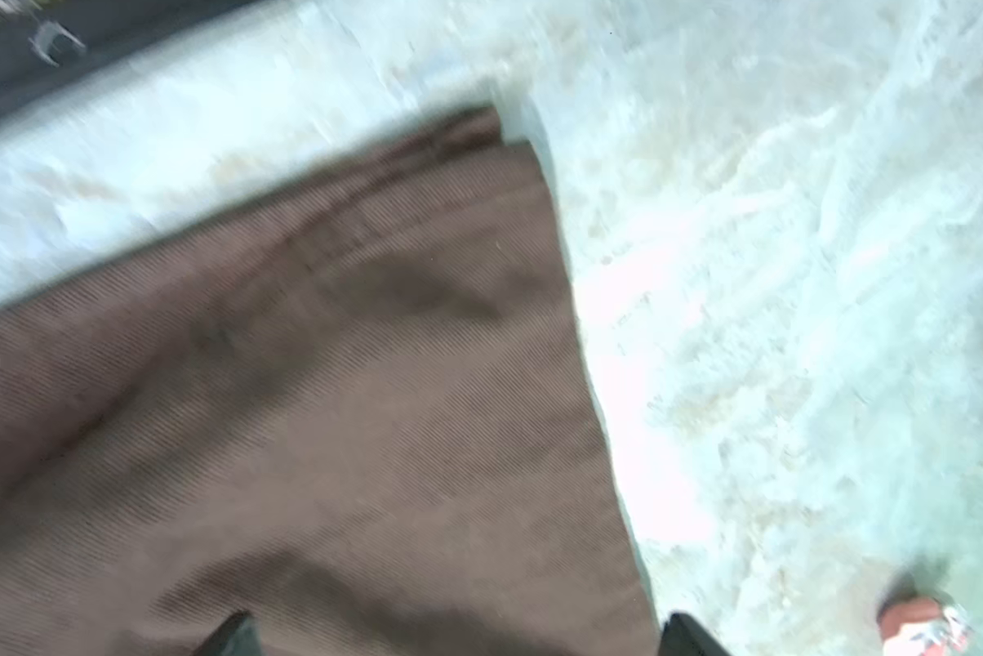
Measured sideways from the fingers, the position of the brown cloth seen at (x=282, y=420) is 2.4 in left.
Along the tool axis, the brown cloth sits beyond the tool tip by 3.8 in.
